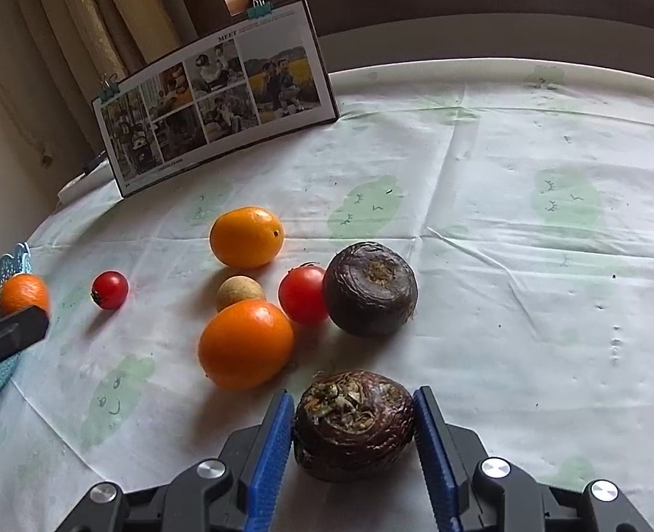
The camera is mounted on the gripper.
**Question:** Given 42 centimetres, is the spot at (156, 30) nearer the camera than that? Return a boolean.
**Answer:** False

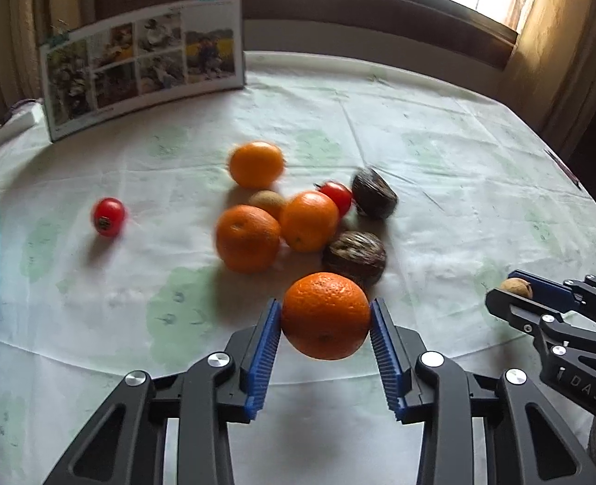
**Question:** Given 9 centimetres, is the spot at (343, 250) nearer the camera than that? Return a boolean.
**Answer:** False

